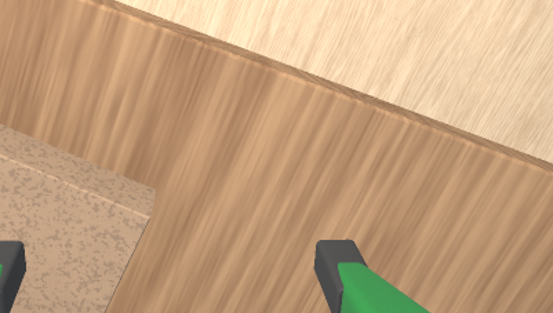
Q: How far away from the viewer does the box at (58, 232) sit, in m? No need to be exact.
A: 0.32
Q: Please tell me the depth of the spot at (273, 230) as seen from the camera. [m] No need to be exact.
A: 0.37
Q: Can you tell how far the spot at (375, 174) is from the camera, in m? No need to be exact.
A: 0.36
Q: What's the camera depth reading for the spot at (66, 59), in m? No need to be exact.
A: 0.32
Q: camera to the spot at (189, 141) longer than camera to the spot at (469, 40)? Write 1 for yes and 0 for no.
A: 0
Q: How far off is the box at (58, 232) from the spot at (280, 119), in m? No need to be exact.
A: 0.14
